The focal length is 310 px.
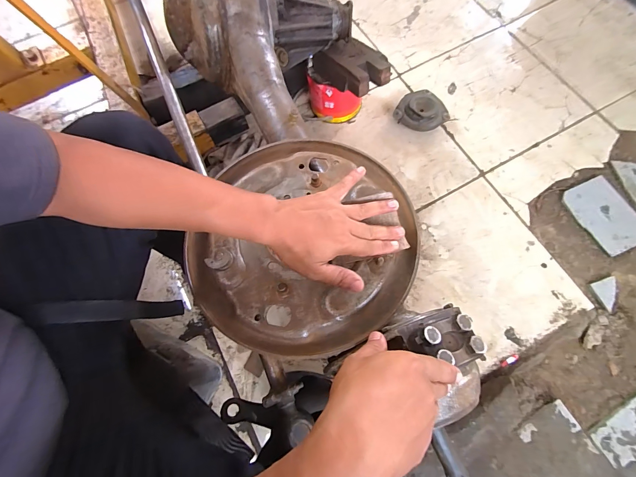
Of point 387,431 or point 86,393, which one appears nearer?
point 387,431

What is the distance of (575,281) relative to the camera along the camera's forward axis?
0.727 m

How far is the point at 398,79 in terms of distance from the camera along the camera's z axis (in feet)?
3.070

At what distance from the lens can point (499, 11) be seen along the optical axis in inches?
40.85

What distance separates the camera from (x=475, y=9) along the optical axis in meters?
1.036

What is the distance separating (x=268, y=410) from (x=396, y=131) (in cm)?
77.6

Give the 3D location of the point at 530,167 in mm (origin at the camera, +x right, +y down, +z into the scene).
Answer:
(567, -189, 829)

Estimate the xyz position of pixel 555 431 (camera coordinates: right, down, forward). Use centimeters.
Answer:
(47.2, 38.3, 61.6)

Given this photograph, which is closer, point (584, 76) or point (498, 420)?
point (498, 420)

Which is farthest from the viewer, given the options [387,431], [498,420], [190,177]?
[498,420]

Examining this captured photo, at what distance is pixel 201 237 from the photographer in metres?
0.423

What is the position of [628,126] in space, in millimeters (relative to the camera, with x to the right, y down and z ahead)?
(853, -308, 851)

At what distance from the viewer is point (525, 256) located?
0.752 meters

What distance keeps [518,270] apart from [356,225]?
579 mm

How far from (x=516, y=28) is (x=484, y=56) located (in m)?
0.179

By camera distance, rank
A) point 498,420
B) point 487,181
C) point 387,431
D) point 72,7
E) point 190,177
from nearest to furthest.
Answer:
point 387,431 < point 190,177 < point 498,420 < point 487,181 < point 72,7

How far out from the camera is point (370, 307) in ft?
1.253

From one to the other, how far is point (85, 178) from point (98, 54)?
74.3cm

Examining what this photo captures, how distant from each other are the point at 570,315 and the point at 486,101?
0.614 m

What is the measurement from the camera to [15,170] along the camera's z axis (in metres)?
0.235

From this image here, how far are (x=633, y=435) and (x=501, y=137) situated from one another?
72.3 cm

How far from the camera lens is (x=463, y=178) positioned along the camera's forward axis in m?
0.832

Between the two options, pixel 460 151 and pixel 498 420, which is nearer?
pixel 498 420
